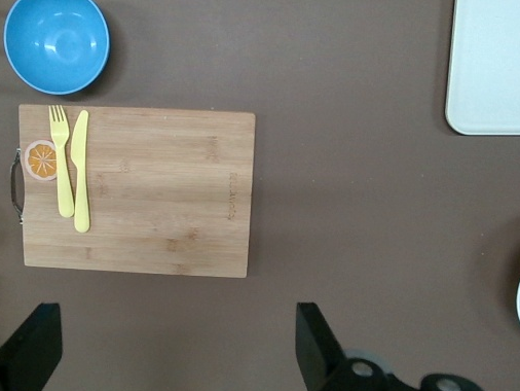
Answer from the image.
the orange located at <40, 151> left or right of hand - left
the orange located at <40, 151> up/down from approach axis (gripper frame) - up 4 centimeters
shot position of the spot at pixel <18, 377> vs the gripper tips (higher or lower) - lower
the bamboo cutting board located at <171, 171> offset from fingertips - left 4 centimeters, then up 1 centimeter, then forward 39 centimeters
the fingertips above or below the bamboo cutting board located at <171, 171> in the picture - below
